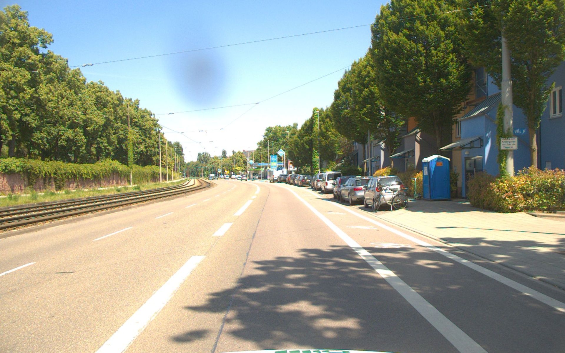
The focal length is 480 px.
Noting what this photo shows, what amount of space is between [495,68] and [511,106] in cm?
421

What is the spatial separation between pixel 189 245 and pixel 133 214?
11.0 m

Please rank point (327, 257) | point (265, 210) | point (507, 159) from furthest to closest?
point (507, 159) → point (265, 210) → point (327, 257)

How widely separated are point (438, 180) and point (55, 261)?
1991 cm

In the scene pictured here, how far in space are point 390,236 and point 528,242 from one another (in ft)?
10.6

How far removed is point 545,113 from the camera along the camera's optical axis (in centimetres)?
2154

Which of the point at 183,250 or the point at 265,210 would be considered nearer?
the point at 183,250

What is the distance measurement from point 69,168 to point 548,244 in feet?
163

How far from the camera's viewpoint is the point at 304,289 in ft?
21.3

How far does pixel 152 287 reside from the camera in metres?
6.61

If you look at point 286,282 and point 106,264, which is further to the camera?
point 106,264

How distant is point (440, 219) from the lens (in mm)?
16681

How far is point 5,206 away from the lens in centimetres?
2503

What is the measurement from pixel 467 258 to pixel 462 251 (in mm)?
795

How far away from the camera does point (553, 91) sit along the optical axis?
21.2m

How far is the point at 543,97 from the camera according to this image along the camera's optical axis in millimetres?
18074

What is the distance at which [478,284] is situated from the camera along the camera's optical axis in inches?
274

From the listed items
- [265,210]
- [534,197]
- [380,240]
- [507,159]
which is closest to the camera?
[380,240]

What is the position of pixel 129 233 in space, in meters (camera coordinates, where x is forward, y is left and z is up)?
(13.07, 4.33, -1.57)

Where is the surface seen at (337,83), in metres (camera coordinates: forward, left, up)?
(50.32, -5.34, 9.08)

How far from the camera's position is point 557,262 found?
8.47 m

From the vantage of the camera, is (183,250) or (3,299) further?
(183,250)

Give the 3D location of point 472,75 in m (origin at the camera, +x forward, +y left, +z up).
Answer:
(29.47, -11.51, 5.79)
